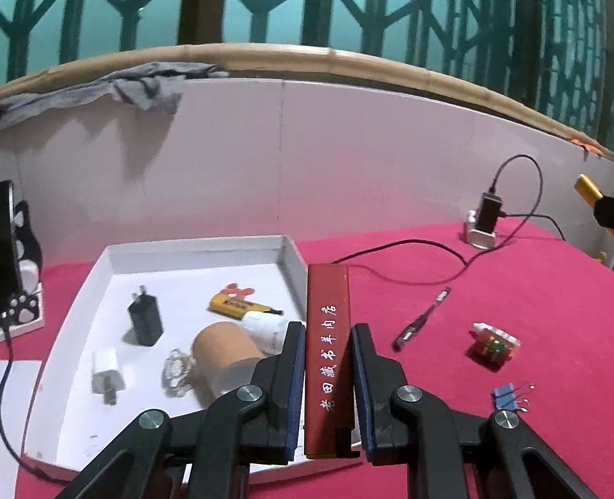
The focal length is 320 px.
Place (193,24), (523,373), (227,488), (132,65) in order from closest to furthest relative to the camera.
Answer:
(227,488), (523,373), (132,65), (193,24)

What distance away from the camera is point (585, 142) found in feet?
2.685

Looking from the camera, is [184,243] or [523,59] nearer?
[184,243]

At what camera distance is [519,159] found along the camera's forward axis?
64.5cm

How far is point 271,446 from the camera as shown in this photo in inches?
2.63

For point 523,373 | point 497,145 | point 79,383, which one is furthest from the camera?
point 497,145

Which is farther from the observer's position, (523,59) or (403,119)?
(523,59)

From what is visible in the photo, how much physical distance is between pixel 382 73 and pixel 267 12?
0.293 meters

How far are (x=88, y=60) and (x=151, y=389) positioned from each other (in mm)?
418

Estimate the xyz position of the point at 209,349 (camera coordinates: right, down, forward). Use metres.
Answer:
(-0.075, 0.076, 0.230)

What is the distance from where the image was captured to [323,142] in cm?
46.4

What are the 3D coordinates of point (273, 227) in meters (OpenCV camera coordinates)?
(-0.051, -0.033, 0.495)

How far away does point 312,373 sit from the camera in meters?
0.108

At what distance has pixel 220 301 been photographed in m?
0.336

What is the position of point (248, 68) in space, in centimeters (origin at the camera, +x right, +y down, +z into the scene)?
(-8.7, -26.0, 40.7)

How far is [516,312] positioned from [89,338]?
20.60 inches

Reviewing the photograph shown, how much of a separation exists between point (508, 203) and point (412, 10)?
1.836ft

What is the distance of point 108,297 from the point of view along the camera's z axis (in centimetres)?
34.0

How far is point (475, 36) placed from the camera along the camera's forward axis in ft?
2.329

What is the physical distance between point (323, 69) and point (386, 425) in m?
0.494

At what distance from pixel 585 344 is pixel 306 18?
72.6 cm

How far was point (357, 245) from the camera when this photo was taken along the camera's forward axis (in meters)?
0.521

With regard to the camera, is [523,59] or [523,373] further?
[523,59]
